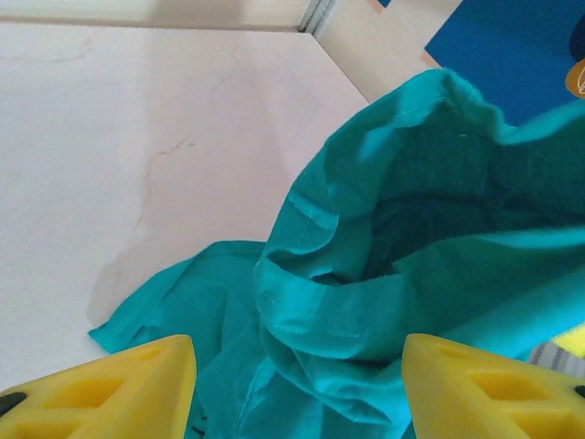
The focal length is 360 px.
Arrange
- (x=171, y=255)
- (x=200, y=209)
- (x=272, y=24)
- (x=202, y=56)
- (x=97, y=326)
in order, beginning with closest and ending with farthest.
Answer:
1. (x=97, y=326)
2. (x=171, y=255)
3. (x=200, y=209)
4. (x=202, y=56)
5. (x=272, y=24)

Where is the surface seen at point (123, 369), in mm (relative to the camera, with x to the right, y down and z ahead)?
(-34, 31, 73)

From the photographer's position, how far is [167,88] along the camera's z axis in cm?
48.7

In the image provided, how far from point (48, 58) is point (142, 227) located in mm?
248

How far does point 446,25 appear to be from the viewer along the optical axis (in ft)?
2.016

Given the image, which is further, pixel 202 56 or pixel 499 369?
pixel 202 56

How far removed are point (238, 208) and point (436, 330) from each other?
344mm

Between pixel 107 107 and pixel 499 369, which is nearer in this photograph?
pixel 499 369

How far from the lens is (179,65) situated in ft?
1.712

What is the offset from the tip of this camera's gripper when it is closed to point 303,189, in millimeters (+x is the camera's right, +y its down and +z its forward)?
(2, -44, 24)

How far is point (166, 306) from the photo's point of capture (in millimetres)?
318

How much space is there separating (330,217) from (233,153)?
0.383 meters

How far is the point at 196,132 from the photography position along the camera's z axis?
46.8cm

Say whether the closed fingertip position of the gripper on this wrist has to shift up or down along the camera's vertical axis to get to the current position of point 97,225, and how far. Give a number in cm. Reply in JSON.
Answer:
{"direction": "up", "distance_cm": 2.9}

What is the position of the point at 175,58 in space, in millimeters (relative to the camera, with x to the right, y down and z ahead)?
(-172, -236, 526)

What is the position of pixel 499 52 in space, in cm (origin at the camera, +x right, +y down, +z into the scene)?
(33.3, -26.9, 57.4)

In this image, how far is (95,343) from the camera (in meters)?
0.294

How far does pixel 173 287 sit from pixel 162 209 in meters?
0.097

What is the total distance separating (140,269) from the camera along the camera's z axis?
34.3 cm

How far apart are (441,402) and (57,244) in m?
0.348

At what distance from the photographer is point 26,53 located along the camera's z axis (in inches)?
16.30

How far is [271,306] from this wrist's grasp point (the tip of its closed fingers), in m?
0.022

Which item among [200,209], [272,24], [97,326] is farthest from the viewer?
[272,24]

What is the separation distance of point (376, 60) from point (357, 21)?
8.9 cm

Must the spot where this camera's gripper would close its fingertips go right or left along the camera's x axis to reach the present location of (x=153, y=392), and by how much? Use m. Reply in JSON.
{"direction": "left", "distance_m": 0.029}

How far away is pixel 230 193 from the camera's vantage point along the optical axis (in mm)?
441

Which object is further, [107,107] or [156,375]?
[107,107]
